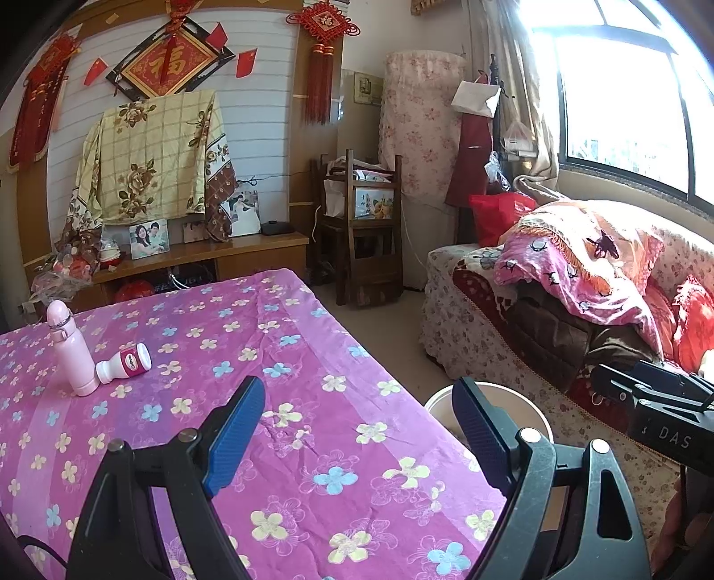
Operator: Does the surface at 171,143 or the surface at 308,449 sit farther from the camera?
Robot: The surface at 171,143.
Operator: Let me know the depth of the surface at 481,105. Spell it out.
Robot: One hundred nine centimetres.
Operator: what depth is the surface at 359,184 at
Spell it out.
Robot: One hundred forty-three centimetres.
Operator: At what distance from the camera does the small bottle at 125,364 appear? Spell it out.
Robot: Thirty-three centimetres.
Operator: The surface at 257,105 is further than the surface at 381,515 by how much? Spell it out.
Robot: One hundred eleven centimetres.
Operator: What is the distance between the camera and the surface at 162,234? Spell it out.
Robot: One hundred twenty-seven centimetres.
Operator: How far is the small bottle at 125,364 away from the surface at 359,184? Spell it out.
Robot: One hundred forty-one centimetres.
